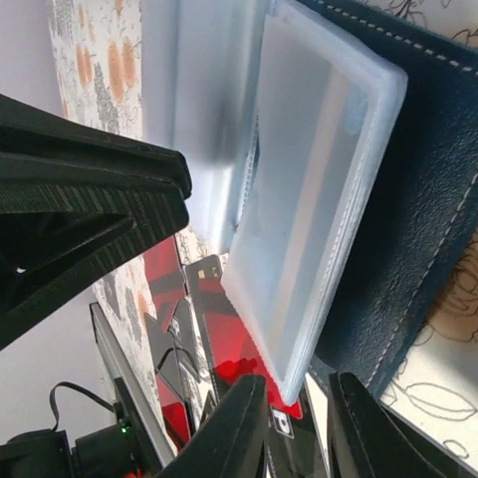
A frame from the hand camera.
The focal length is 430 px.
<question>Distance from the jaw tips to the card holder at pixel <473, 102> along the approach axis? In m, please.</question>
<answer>around 0.007 meters</answer>
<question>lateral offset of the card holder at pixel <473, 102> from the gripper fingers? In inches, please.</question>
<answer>right: 1.1 inches</answer>
